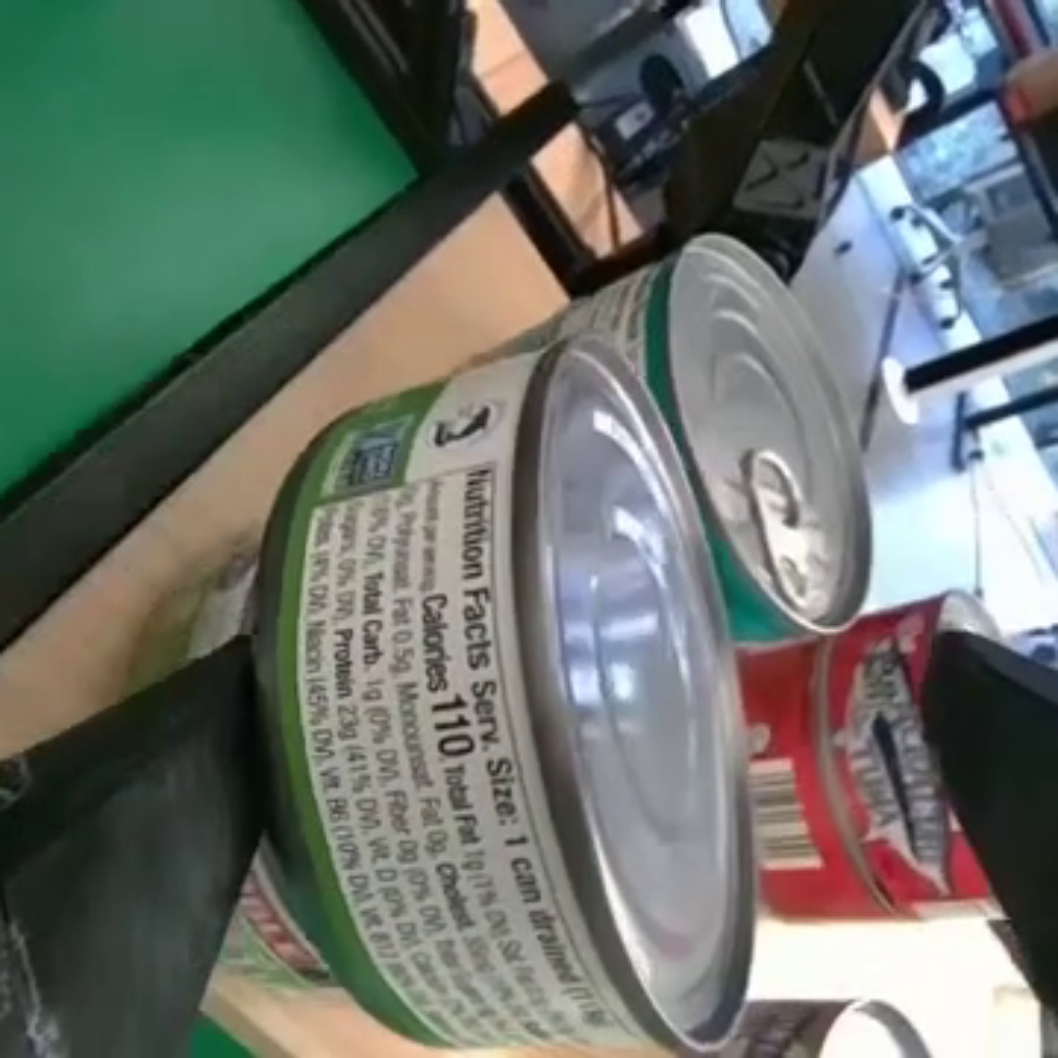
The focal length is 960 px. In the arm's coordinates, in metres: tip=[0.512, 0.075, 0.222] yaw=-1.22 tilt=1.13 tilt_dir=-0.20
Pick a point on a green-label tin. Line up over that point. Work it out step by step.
Green-label tin: pixel (480, 733)
Where the gripper would land: (629, 685)
Gap right in the picture ≈ -0.022 m
Gap up in the picture ≈ -0.011 m
Picture right, in the arm's axes = (cos(yaw), sin(yaw)) = (cos(-1.22), sin(-1.22)) = (0.344, -0.939)
Picture up, in the arm's axes = (-sin(yaw), cos(yaw)) = (0.939, 0.344)
Move = gap right × picture right + gap up × picture up = -0.022 × (0.344, -0.939) + (-0.011) × (0.939, 0.344) = (-0.018, 0.017) m
New position = tip + move = (0.512, 0.075) + (-0.018, 0.017) = (0.494, 0.092) m
Distance to move = √((-0.018)² + 0.017²) = 0.025 m
Already lined up (within 0.02 m)? 0.025 ≥ 0.02, so no
